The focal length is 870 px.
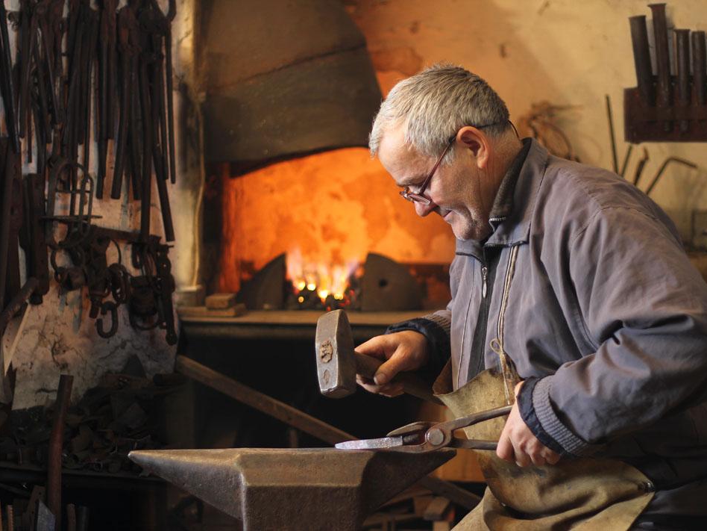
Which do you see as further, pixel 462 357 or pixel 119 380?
pixel 119 380

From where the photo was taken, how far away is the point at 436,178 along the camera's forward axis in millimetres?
2115

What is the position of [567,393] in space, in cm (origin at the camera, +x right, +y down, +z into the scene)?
(42, 25, 171)

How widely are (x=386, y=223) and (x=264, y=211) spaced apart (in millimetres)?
832

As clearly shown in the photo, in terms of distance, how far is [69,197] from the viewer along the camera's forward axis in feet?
12.7

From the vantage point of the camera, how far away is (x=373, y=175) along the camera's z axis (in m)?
5.90

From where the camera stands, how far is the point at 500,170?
6.90ft

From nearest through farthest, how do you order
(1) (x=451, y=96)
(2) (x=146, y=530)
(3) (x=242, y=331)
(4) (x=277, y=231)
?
(1) (x=451, y=96) < (2) (x=146, y=530) < (3) (x=242, y=331) < (4) (x=277, y=231)

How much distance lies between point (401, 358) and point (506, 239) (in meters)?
0.55

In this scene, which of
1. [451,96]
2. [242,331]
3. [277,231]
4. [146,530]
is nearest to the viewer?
[451,96]

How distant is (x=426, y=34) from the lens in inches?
224

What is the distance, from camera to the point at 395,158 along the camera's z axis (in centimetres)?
215

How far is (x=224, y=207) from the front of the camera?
5.62m

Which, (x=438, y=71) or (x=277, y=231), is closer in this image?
(x=438, y=71)

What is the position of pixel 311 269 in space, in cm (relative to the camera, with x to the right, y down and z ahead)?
(-28, 3, 574)

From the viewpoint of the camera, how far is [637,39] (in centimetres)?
523

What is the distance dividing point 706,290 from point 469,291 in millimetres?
767

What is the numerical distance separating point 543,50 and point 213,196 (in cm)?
228

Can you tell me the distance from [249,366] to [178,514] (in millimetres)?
1017

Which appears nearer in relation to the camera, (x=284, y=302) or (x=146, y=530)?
(x=146, y=530)

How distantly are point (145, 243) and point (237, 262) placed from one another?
4.48 ft

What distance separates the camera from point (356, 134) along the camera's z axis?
5.26m

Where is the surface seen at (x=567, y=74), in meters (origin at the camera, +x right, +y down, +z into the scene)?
(1.34, -1.19, 5.45)
